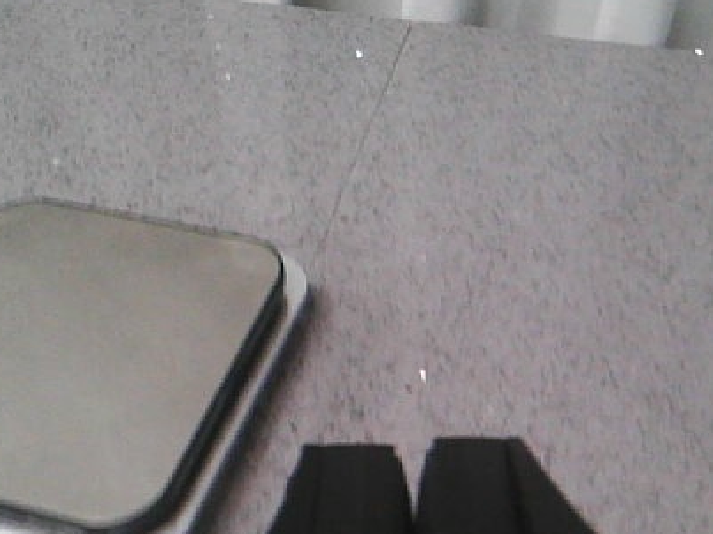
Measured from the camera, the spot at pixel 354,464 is 4.1 inches away.
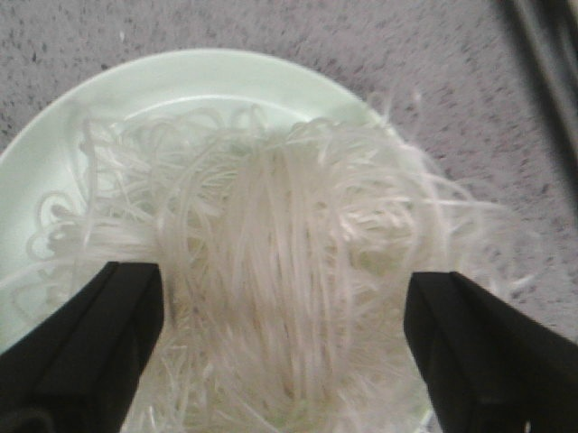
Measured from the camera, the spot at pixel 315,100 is 7.5 inches away.
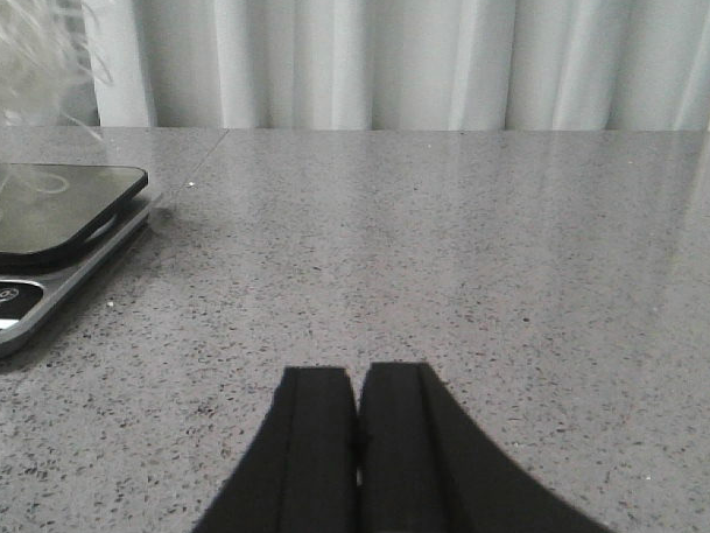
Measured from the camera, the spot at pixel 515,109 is 27.7 inches away.
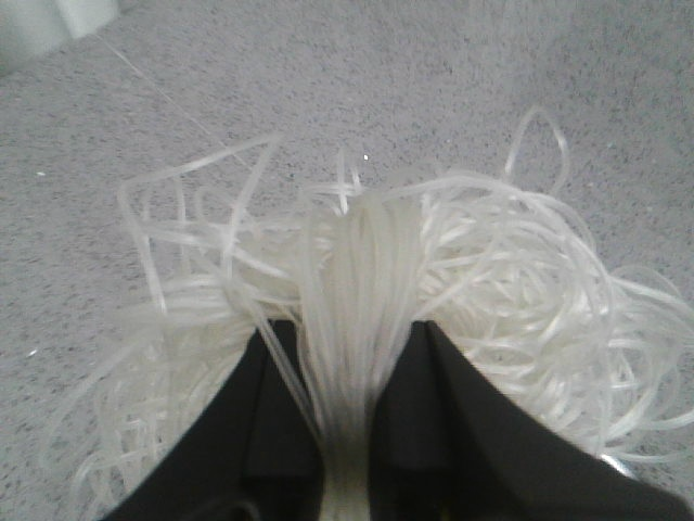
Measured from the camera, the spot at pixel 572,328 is 6.1 inches away.
